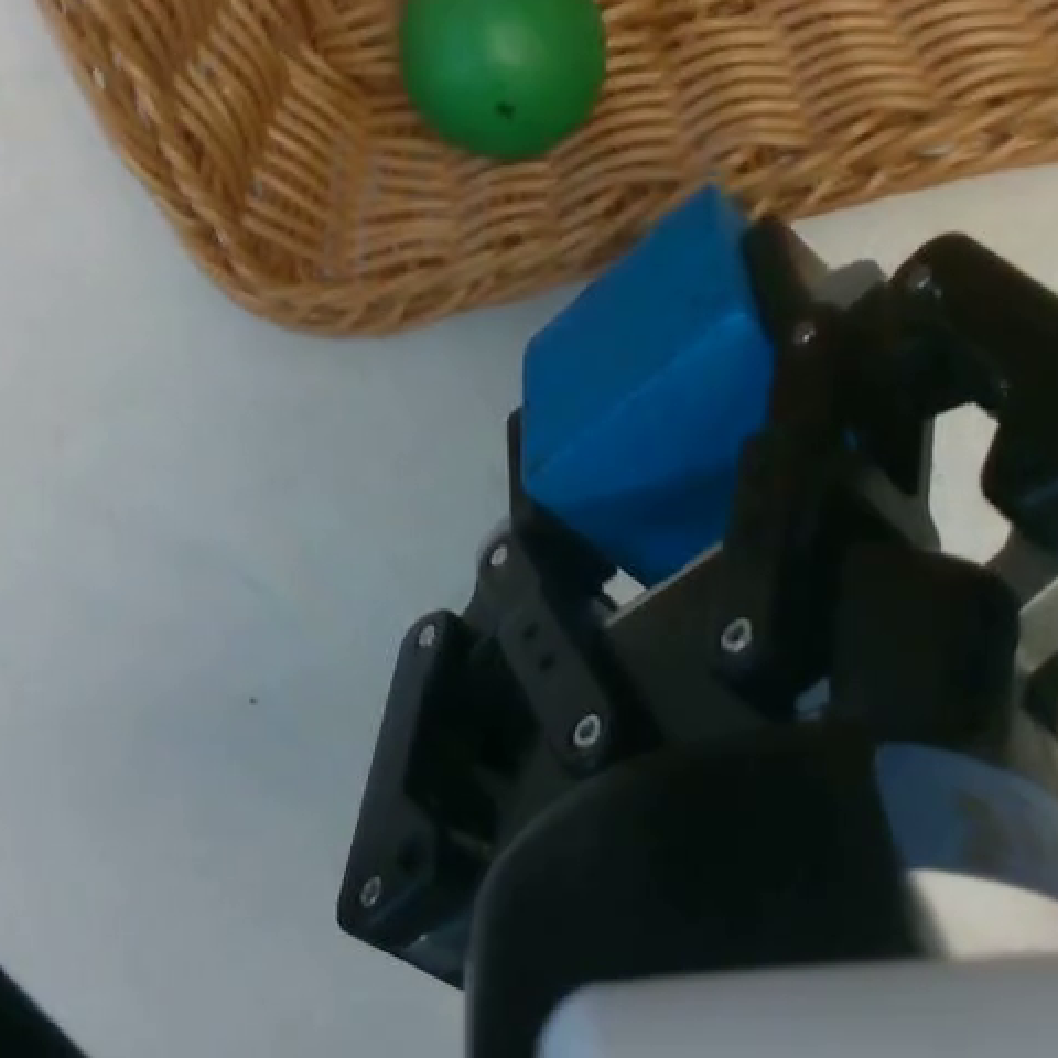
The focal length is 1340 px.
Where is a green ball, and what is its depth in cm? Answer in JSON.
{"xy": [505, 67], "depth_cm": 27.1}
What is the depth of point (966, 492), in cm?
39.5
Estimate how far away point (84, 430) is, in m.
0.400
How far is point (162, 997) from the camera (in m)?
0.583
